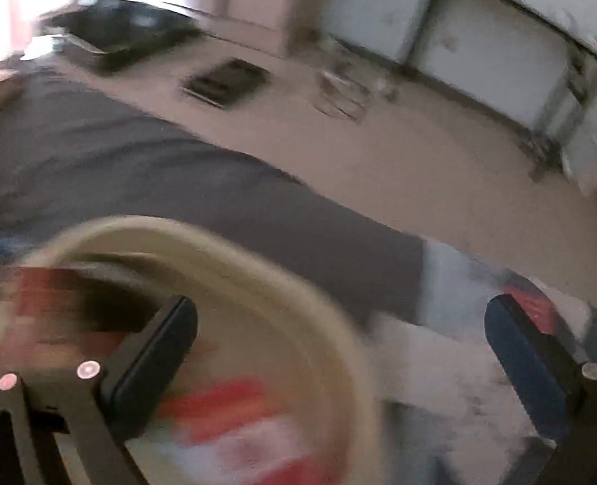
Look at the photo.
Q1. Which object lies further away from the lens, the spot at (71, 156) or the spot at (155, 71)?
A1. spot at (155, 71)

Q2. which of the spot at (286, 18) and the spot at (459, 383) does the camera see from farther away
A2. spot at (286, 18)

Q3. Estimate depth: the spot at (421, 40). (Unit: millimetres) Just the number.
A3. 1568

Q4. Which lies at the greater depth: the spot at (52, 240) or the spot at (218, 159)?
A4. spot at (218, 159)

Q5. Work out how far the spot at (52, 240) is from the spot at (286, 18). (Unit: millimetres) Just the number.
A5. 1554

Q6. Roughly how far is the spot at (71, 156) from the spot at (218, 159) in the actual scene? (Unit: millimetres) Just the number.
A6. 169

